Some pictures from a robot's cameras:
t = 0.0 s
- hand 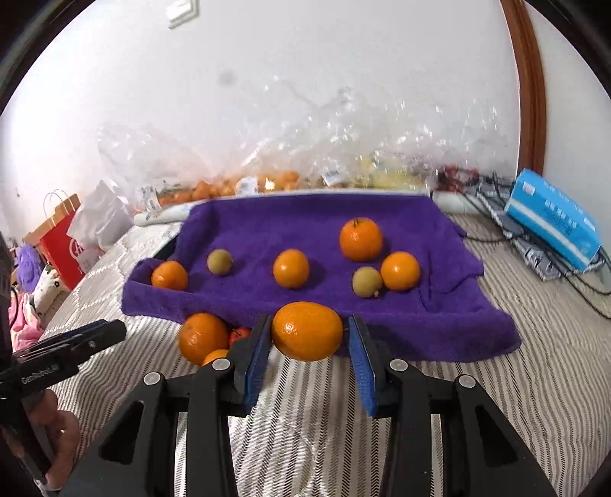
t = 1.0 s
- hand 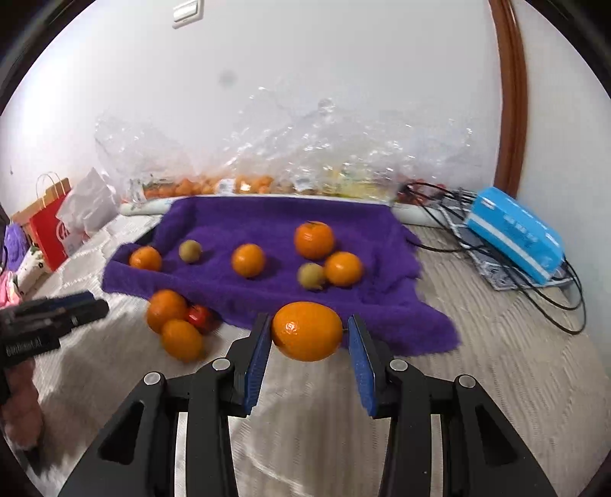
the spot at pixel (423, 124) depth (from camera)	40.9 cm
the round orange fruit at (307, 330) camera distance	10.7 cm
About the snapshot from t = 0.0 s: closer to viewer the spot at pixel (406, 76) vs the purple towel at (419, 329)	The purple towel at (419, 329)
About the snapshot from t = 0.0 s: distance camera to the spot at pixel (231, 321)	16.7 cm
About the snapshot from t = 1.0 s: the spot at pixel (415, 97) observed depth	37.9 cm
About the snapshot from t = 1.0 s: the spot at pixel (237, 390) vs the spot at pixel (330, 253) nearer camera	The spot at pixel (237, 390)
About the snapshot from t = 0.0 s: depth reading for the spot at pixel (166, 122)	42.4 cm
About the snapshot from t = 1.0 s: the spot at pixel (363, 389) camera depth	7.6 cm
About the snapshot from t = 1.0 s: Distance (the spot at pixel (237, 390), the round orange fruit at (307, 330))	4.7 cm
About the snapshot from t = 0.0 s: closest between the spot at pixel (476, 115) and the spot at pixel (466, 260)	The spot at pixel (466, 260)
